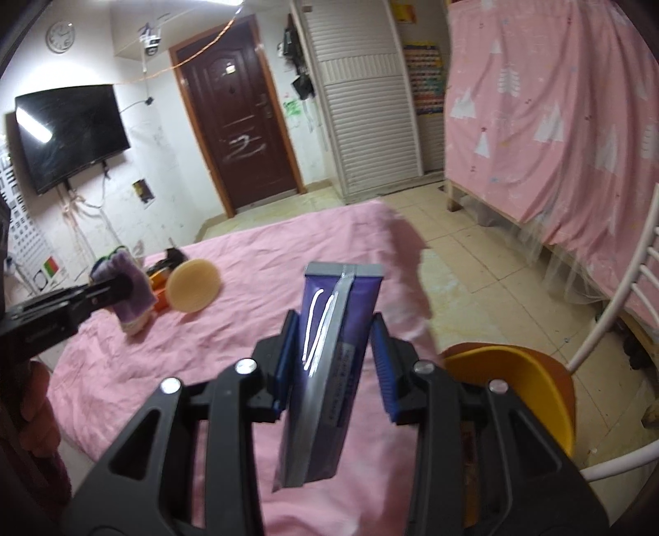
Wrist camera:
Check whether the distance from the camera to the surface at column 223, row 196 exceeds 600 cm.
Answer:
No
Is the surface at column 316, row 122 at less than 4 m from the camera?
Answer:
Yes
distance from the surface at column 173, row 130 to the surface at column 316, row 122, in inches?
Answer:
57.1 in
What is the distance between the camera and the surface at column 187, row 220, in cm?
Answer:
215.6 cm
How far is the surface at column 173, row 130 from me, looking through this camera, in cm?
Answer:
191.0 cm
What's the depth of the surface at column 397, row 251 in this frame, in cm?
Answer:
27.5 cm
